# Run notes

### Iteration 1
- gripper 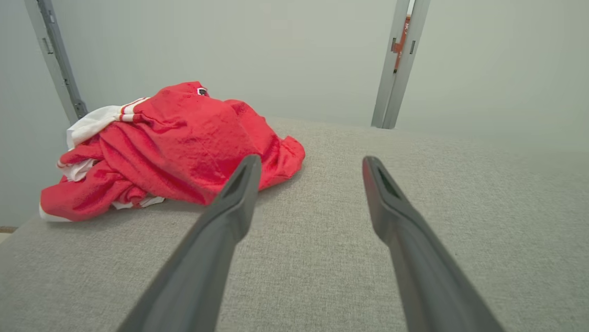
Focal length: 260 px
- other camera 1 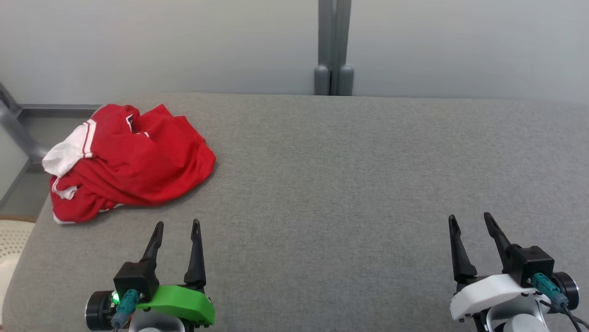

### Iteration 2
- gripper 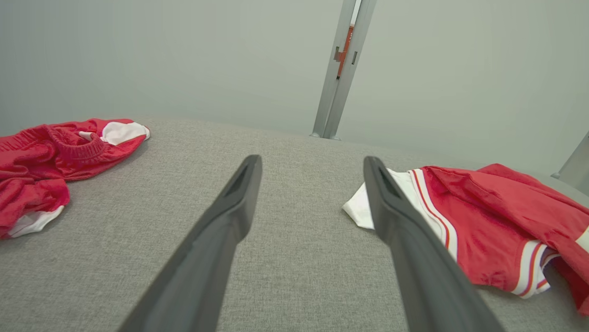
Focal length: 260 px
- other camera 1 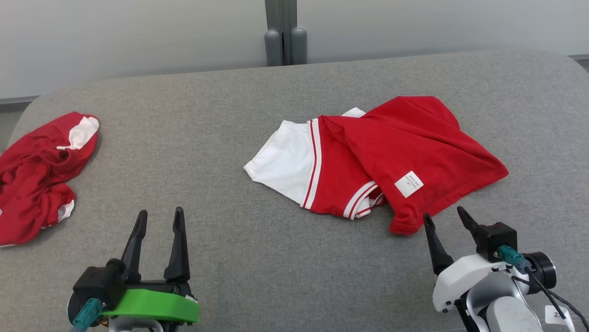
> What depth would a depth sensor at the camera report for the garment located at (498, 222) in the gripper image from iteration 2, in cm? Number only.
28.1
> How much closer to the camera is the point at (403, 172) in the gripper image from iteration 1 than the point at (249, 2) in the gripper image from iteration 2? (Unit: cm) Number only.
26.0
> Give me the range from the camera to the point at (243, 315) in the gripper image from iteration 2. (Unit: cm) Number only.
19.2
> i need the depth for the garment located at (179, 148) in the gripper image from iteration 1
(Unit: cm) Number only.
23.7
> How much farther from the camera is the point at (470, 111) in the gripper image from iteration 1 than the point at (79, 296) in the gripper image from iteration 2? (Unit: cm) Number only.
54.2
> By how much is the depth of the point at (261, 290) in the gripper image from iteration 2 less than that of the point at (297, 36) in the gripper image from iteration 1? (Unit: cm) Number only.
46.7
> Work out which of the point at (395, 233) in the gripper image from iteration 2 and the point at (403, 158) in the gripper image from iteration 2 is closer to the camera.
point at (395, 233) in the gripper image from iteration 2
